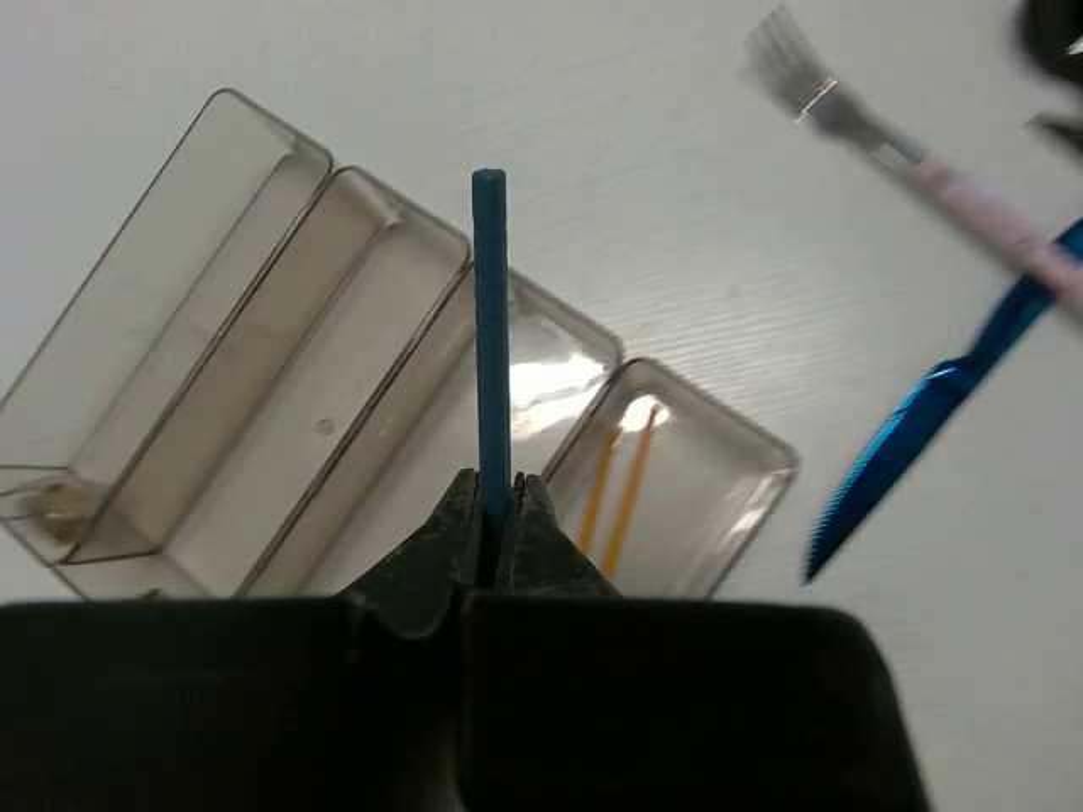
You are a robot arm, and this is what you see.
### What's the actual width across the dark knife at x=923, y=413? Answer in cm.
around 2.0 centimeters

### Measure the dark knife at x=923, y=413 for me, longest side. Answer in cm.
around 15.5 centimeters

